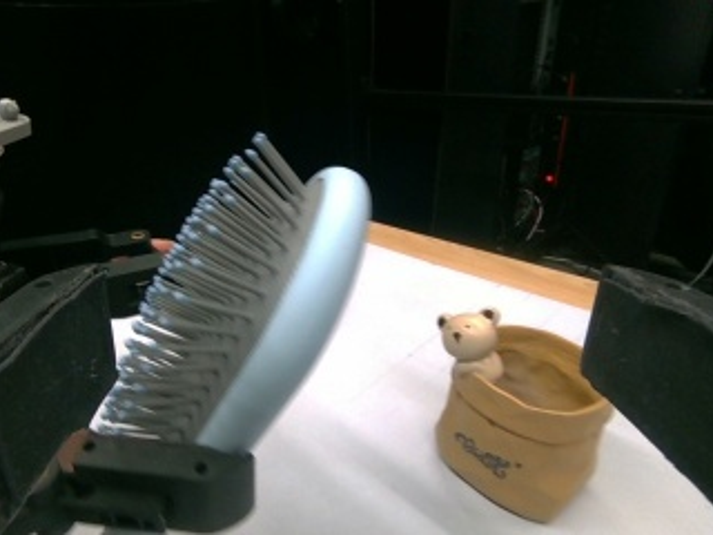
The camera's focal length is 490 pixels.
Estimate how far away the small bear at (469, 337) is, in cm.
25.3
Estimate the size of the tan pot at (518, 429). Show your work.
Actual size ≈ 9.5 cm
Edges: (487, 496), (565, 340)
Size in pixels = √((565 - 487)² + (496 - 340)²) = 174 px
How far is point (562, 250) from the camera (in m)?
1.82
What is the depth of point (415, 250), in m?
0.59
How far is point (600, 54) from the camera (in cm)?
154.3
